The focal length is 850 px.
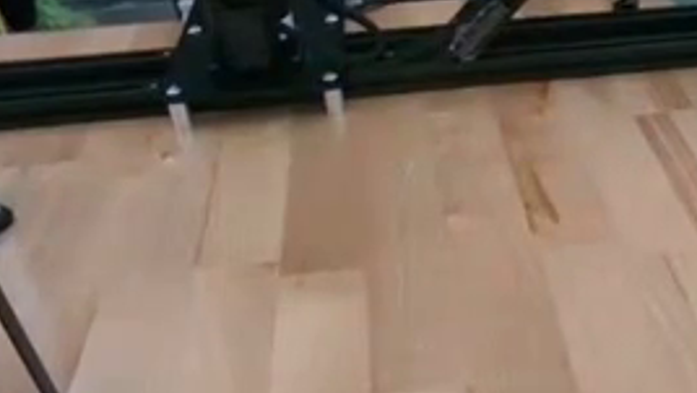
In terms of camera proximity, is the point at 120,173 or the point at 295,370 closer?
the point at 295,370

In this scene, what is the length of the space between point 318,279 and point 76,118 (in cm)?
26.9

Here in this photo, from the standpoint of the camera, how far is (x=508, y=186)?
517mm

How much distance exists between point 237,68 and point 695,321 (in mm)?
373

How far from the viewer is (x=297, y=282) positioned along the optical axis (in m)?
0.464

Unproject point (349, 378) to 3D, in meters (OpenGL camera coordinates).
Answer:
(0.001, -0.085, -0.397)

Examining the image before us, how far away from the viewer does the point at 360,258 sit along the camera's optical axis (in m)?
0.475

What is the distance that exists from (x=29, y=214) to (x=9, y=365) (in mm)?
137

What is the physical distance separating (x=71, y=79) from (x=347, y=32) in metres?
0.199

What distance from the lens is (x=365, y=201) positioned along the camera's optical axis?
522 mm

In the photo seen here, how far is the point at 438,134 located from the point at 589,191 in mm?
121

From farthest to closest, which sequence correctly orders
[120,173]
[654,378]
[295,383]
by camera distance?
[120,173] > [295,383] > [654,378]

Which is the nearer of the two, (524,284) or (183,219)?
(524,284)

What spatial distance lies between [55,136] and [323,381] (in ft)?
1.067

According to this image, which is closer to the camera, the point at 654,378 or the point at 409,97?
the point at 654,378

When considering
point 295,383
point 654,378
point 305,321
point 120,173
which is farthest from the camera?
point 120,173

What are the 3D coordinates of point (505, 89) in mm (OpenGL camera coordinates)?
(116, 78, -624)

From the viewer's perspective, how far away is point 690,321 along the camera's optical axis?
0.393 meters

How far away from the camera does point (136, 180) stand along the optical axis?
574 mm

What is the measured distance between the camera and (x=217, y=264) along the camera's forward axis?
0.488m

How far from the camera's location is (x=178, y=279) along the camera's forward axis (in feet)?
1.577

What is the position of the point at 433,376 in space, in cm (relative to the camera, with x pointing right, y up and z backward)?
(3.9, -8.4, -39.0)

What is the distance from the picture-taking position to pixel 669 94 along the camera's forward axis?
59.1cm
